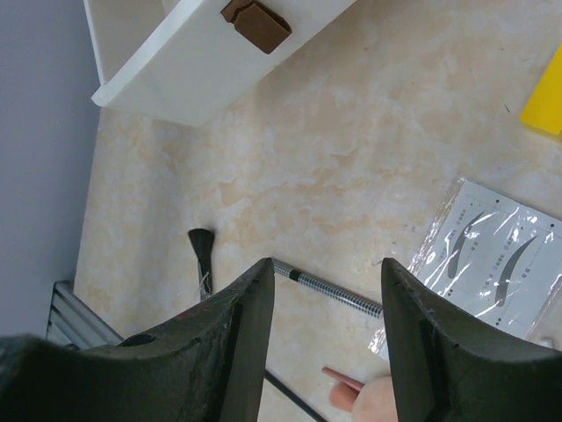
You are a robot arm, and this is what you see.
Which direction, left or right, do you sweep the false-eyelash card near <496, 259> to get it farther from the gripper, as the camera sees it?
right

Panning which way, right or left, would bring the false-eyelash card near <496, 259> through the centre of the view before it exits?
right

